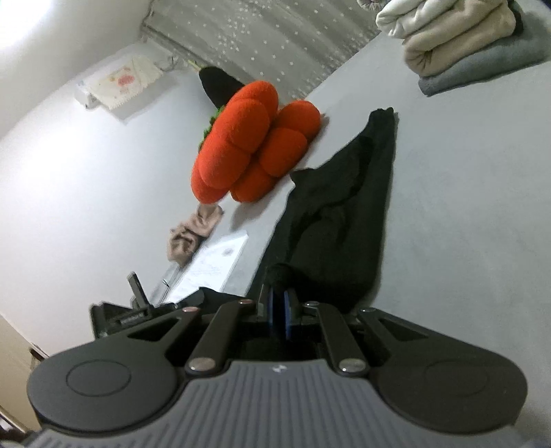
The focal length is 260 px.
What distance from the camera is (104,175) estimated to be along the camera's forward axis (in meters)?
1.672

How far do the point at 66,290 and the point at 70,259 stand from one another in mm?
228

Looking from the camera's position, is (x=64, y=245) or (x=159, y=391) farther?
(x=64, y=245)

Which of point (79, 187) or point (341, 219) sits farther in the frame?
point (79, 187)

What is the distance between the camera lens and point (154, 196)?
1.877 meters

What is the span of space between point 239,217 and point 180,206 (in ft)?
4.715

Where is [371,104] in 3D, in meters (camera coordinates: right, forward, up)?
(0.180, 0.437, 0.244)

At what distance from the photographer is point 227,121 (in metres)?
0.532

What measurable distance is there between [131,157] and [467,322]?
2285mm

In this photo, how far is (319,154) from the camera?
1.644 ft

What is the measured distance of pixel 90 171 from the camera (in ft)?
5.260

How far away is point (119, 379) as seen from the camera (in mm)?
44

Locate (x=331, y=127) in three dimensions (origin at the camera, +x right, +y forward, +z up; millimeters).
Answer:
(121, 551, 233)

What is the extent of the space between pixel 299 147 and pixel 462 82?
16.09 inches

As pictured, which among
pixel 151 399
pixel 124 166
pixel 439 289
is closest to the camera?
pixel 151 399

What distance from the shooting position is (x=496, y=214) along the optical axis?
4.72 inches

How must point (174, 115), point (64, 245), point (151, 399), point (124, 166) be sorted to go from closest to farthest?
point (151, 399) < point (64, 245) < point (124, 166) < point (174, 115)

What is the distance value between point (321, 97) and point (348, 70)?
0.557 ft

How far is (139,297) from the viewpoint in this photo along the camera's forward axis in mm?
567

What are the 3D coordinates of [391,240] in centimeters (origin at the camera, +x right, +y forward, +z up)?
(9.3, 19.8, -0.9)

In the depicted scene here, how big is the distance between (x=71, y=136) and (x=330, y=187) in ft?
7.630

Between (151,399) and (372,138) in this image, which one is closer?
(151,399)

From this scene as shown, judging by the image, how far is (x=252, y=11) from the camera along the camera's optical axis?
170.6 centimetres
